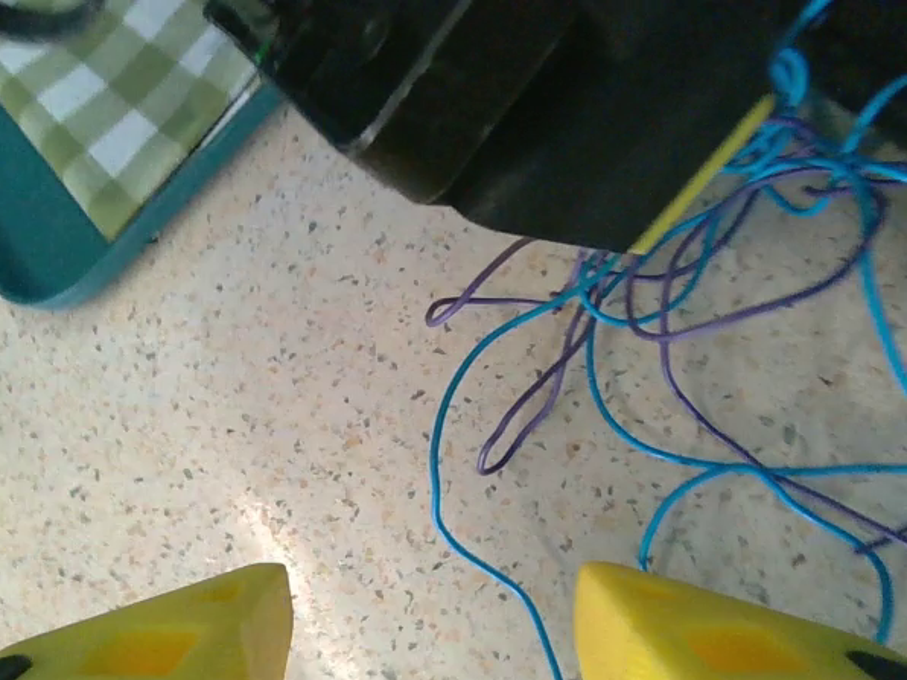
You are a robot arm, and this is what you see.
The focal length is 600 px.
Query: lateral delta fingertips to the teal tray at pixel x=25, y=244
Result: left by 164 millimeters
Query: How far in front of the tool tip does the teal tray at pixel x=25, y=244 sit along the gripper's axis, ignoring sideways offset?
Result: approximately 169 millimeters
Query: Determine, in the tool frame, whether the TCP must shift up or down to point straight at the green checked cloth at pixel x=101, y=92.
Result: up
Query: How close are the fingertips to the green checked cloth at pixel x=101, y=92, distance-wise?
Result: approximately 250 millimeters
